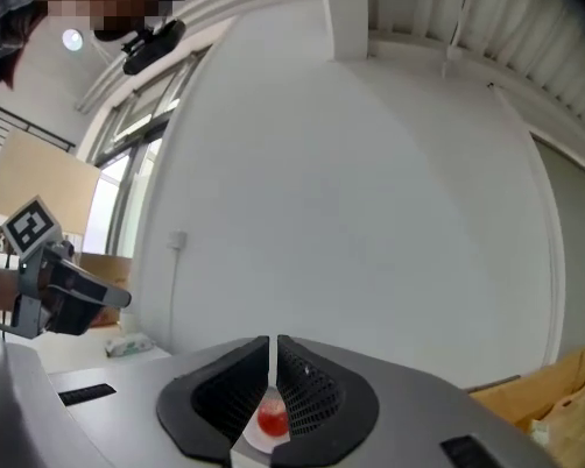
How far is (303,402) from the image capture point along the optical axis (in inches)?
2.73

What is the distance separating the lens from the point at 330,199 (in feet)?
2.15

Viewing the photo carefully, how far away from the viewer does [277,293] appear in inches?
24.13

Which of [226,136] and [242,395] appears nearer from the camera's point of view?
[242,395]

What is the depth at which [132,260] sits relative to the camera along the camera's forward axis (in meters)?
0.78

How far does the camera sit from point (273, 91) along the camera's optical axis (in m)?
0.85

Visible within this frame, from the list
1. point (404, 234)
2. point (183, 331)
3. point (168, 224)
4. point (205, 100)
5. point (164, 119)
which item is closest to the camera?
point (404, 234)

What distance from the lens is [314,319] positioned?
0.57 meters

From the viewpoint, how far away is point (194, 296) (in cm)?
67.8

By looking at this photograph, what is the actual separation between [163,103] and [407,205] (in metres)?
2.76

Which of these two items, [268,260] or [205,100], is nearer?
[268,260]

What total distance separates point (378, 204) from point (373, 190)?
5.6cm

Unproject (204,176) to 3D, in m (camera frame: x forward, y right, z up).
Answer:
(0.808, -0.435, 0.300)

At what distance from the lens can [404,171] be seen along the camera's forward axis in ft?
2.05

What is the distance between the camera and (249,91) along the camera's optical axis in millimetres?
893

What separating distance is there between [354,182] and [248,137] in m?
0.54

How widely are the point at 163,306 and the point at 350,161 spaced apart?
1088 mm

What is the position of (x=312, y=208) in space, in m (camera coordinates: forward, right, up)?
(0.660, 0.076, 0.094)

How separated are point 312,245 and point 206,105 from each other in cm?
113.6

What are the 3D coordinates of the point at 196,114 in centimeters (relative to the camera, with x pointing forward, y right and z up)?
(95.6, -60.6, 80.8)

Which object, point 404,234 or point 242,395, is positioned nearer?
point 242,395

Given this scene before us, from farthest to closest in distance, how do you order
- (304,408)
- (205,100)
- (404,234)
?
(205,100) > (404,234) > (304,408)

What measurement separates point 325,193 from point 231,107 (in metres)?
0.79
